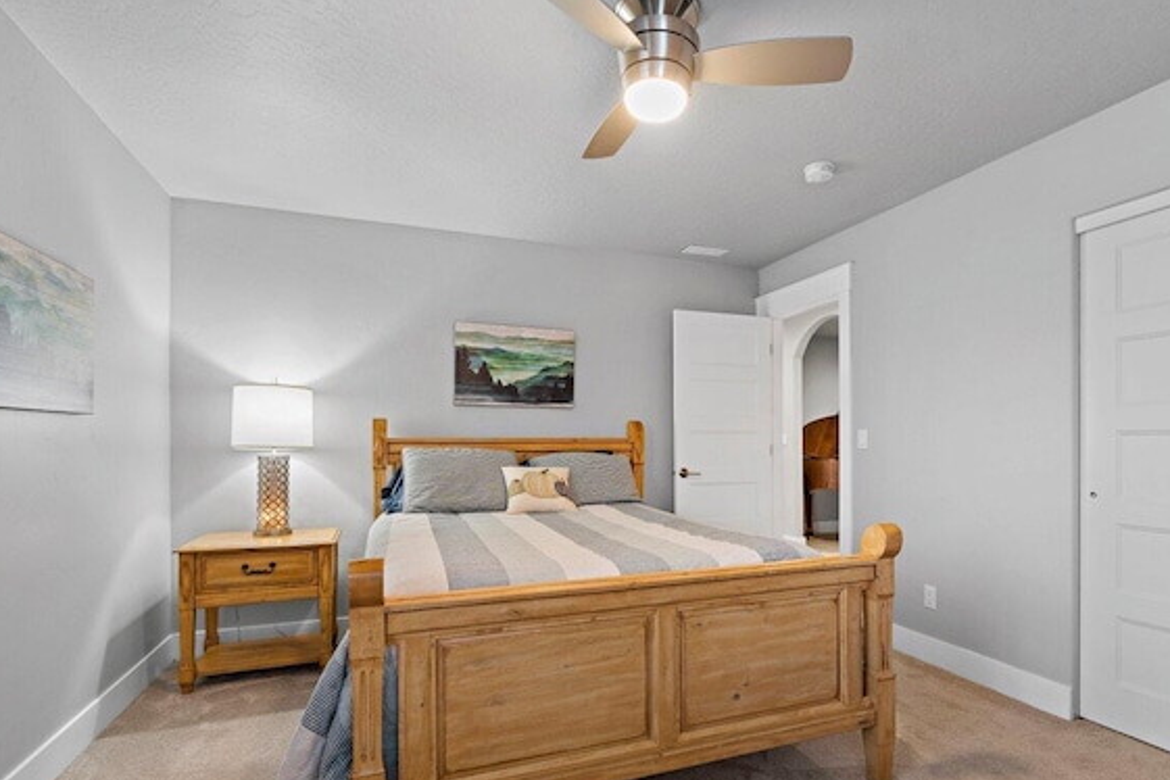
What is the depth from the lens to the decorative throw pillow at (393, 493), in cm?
350.2
